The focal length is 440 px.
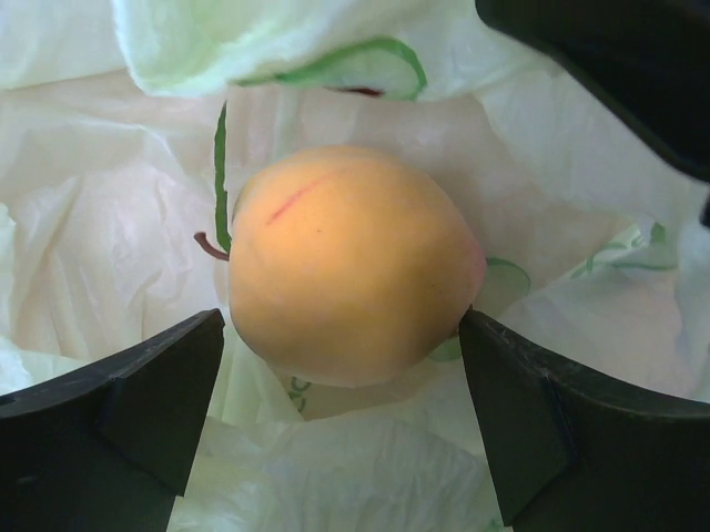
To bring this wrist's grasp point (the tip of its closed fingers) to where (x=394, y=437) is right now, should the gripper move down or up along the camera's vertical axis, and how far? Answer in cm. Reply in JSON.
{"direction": "down", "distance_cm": 5.3}

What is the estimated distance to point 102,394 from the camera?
0.082 m

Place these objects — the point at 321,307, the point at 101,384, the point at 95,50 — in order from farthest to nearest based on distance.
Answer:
1. the point at 95,50
2. the point at 321,307
3. the point at 101,384

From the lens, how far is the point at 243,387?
0.182m

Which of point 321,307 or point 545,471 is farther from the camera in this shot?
point 321,307

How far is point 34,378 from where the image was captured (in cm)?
17.9

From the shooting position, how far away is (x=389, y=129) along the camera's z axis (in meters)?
0.185

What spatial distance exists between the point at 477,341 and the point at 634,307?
0.350 feet

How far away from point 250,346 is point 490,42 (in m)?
0.118

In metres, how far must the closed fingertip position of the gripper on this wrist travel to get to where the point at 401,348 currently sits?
0.030

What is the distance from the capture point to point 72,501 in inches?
2.89

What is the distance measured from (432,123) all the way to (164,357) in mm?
140

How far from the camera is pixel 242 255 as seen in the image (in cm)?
12.7

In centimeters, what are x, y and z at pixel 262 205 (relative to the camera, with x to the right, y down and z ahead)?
(-2.8, -2.0, 12.7)

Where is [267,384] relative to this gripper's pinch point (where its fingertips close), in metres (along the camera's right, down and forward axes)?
(-0.032, 0.031, 0.032)

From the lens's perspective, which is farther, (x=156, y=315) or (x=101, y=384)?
(x=156, y=315)

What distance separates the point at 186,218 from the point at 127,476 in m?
0.114

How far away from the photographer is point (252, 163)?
181 mm

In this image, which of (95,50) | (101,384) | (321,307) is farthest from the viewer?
(95,50)

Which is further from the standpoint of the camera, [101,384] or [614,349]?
[614,349]

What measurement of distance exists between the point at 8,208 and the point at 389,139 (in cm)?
16.2

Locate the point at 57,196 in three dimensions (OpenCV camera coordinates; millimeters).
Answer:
(-125, -31, 178)

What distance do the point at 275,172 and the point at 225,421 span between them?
110 mm

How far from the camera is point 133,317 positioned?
0.183 meters

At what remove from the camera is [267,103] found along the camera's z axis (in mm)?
180

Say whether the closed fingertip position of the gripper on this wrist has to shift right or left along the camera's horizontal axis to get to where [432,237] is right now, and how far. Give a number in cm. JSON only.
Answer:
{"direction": "right", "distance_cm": 2.7}

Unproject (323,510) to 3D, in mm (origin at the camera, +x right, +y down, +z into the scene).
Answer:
(-15, 100, 181)
